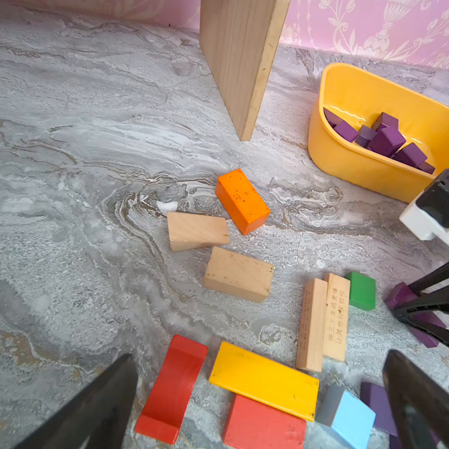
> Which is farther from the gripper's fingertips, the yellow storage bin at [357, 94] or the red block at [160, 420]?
yellow storage bin
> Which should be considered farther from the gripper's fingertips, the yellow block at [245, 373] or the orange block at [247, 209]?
orange block
